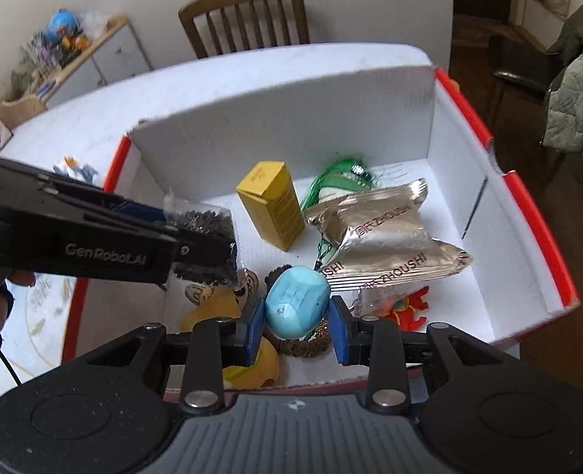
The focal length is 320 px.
Give the pixel coordinates of a pale blue egg.
(297, 302)
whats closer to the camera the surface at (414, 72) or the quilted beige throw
not in frame
Which is the more faraway one, the surface at (323, 226) or the white cardboard box seen at (281, 114)?
white cardboard box seen at (281, 114)
Point to a yellow carton.
(273, 204)
